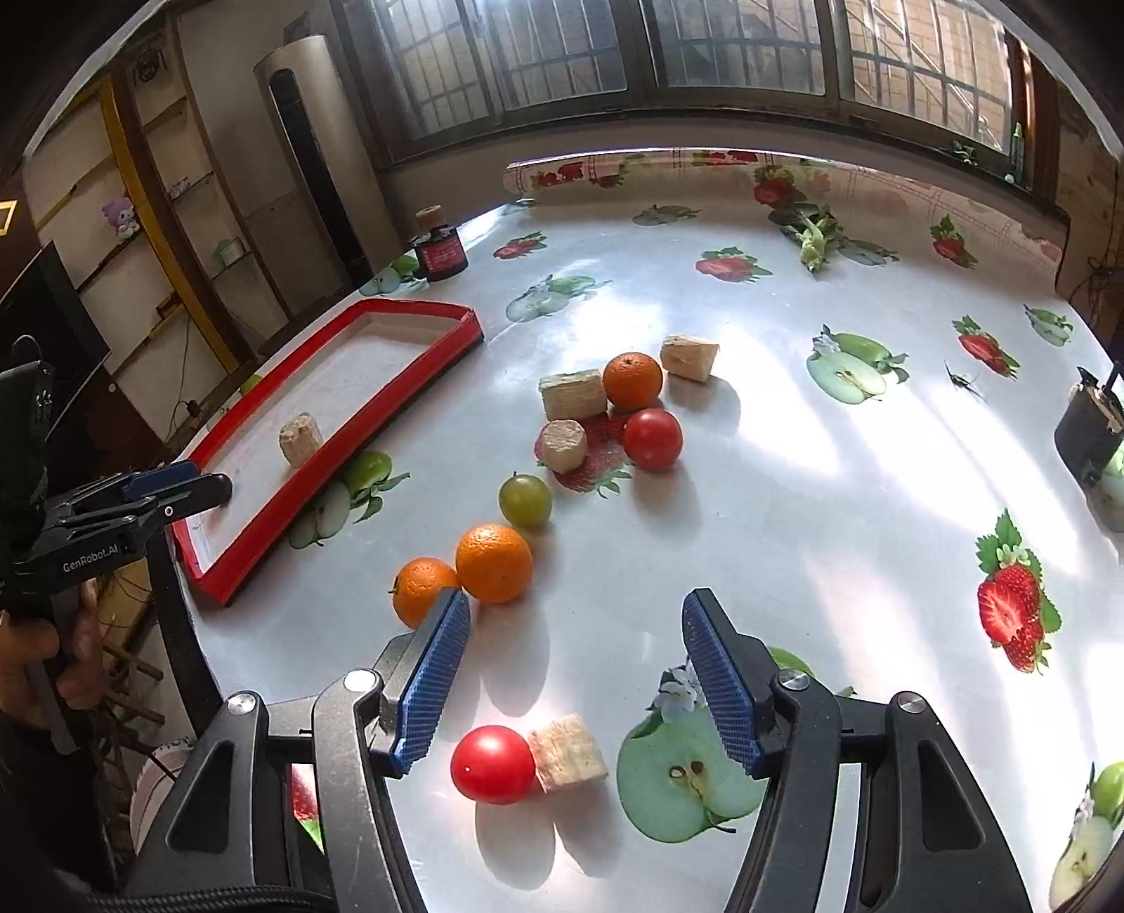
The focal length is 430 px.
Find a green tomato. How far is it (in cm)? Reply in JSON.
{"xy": [525, 496], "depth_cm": 20.7}
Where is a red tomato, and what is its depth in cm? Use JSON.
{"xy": [493, 762], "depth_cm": 12.7}
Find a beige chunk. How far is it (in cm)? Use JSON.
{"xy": [688, 356], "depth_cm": 24.9}
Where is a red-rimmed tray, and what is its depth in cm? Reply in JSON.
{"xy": [380, 350], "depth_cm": 37.9}
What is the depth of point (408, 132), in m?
1.531
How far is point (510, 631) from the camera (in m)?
0.187
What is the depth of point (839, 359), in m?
0.257
